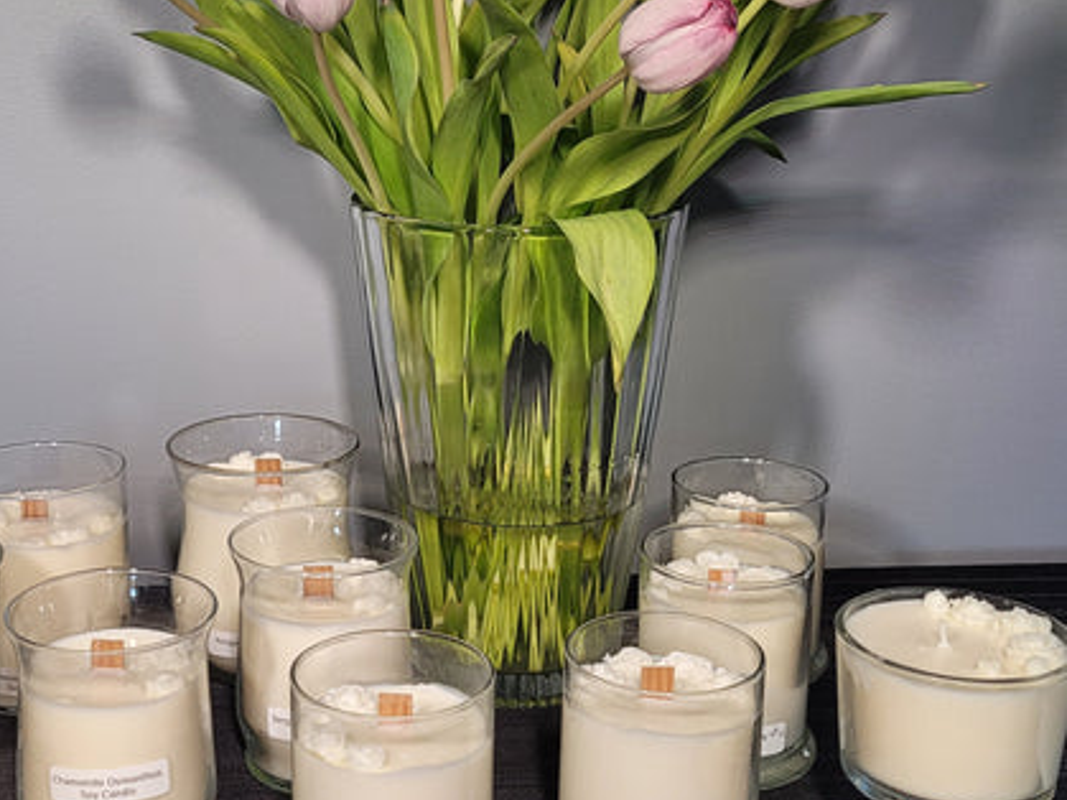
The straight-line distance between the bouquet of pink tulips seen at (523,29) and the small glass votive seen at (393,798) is 28.3 centimetres.
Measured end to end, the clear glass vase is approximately 19.3 centimetres.
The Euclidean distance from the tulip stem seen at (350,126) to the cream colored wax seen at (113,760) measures 26.0 centimetres.
